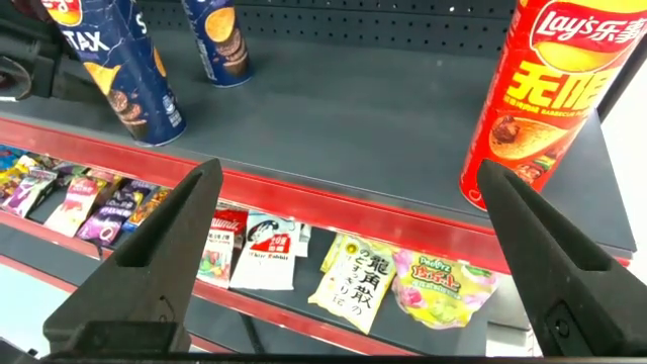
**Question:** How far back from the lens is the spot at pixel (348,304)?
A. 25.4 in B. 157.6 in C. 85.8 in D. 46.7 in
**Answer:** A. 25.4 in

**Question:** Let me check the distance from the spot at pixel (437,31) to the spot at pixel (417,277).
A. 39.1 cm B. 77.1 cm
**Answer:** A. 39.1 cm

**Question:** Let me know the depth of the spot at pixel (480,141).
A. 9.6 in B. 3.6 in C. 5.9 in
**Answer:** A. 9.6 in

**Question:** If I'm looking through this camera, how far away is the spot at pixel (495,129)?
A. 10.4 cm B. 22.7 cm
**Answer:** B. 22.7 cm

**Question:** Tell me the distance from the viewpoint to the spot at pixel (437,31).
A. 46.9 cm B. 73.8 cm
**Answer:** A. 46.9 cm

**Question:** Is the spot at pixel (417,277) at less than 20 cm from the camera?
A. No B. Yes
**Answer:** A. No

